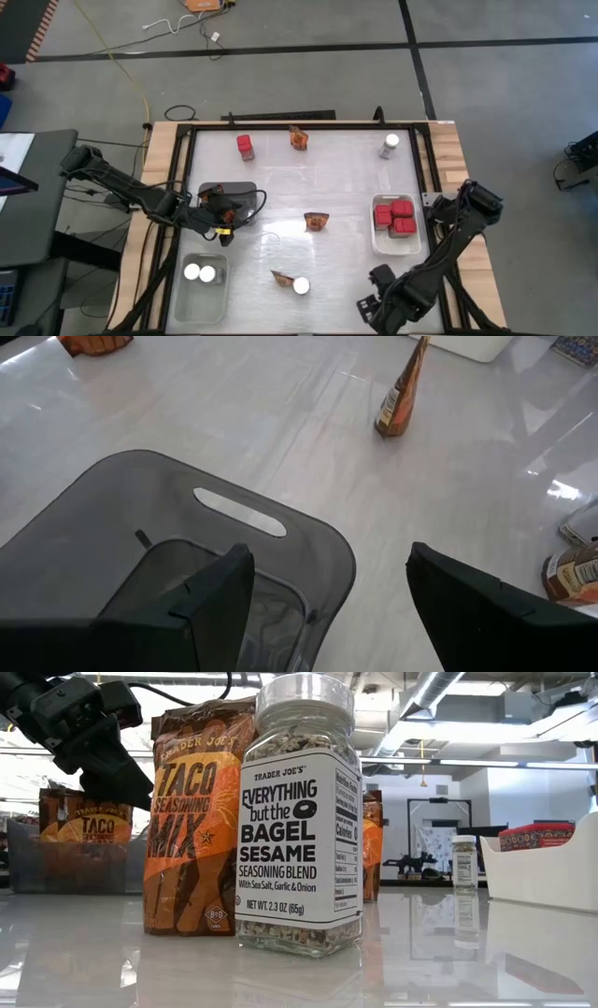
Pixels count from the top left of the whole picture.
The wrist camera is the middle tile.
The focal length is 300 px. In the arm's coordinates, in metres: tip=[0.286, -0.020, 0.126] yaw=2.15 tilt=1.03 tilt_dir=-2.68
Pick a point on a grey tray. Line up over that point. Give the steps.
Grey tray: at (140, 523)
Spot straight below the gripper: (286, 641)
Gap right in the image ~ -0.099 m
Gap up in the image ~ 0.055 m
Image right, in the arm's axes = (cos(yaw), sin(yaw)) = (cos(2.15), sin(2.15)) = (-0.547, 0.837)
Image up, in the arm's axes = (-sin(yaw), cos(yaw)) = (-0.837, -0.547)
Move = gap right * image right + gap up * image up = -0.099 * (-0.547, 0.837) + 0.055 * (-0.837, -0.547) = (0.008, -0.113) m
Goal = tip + move = (0.286, -0.020) + (0.008, -0.113) = (0.294, -0.133) m
Length of the move = sqrt(0.008**2 + (-0.113)**2) = 0.113 m
Already lined up (within 0.02 m)? 0.113 >= 0.02, so no
